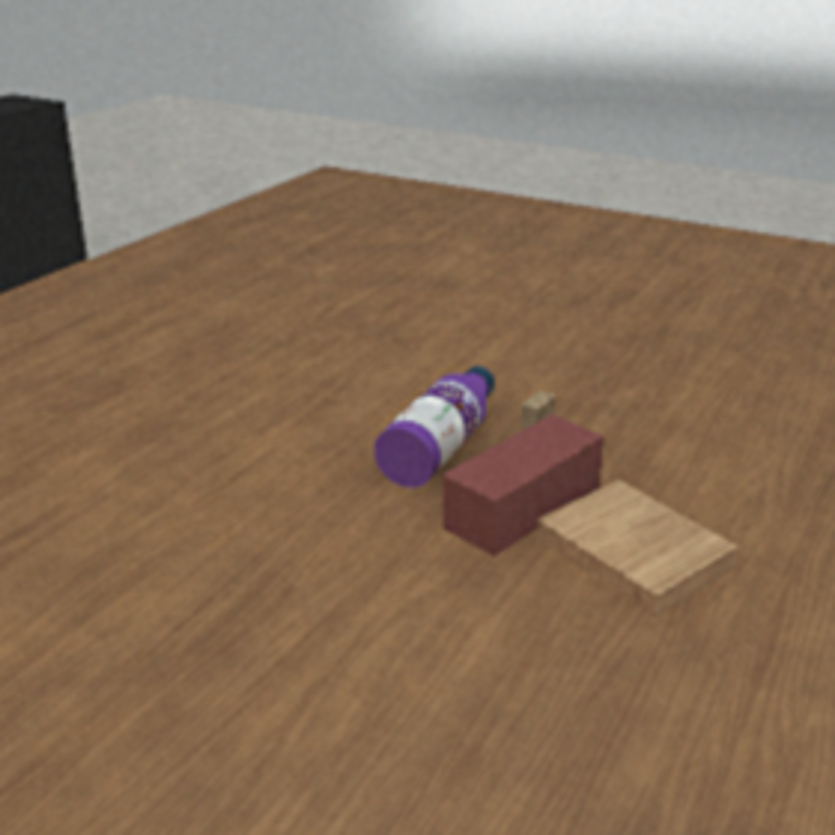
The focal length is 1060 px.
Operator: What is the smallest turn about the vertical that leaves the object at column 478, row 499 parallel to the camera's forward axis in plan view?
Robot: approximately 46°
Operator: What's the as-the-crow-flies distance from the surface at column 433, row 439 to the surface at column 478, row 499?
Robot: approximately 9.2 cm
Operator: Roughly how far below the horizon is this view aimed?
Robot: approximately 28°
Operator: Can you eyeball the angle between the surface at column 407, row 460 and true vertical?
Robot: approximately 0°
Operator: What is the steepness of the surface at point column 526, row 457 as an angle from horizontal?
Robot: approximately 1°
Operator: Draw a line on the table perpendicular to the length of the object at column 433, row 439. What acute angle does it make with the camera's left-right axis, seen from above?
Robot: approximately 27°
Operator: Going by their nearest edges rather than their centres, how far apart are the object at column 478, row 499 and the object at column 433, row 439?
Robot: approximately 3.9 cm
